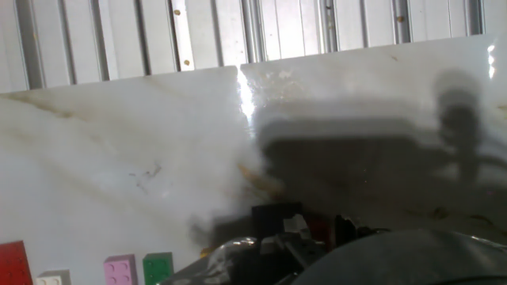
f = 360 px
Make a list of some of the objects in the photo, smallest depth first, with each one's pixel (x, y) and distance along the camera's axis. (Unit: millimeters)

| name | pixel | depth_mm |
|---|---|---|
| green toy brick | [158, 267] | 223 |
| red toy brick | [14, 267] | 227 |

